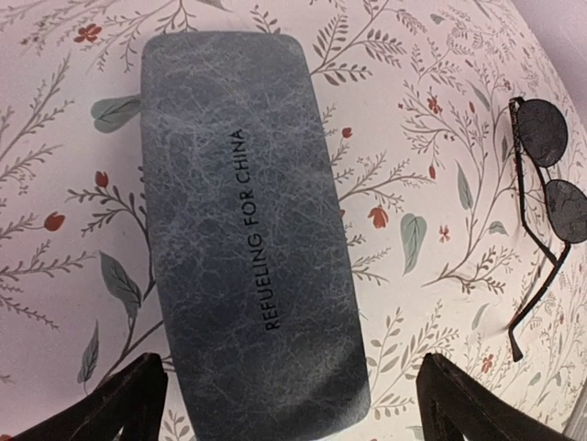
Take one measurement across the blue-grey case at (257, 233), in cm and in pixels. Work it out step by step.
Physical size ≈ 6.3 cm
Edge pixels: (154, 251), (340, 220)
Size in the image = √((340 - 154)² + (251 - 220)²) = 189 px
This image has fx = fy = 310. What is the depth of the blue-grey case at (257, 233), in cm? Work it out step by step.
Depth = focal length · physical size / size in the image = 310 · 6.3 / 189 = 10.3 cm
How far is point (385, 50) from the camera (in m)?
0.182
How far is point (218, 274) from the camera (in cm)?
9.3
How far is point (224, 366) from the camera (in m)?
0.088
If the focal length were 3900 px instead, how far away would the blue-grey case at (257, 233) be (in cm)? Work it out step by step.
Depth = focal length · physical size / size in the image = 3900 · 6.3 / 189 = 130.0 cm
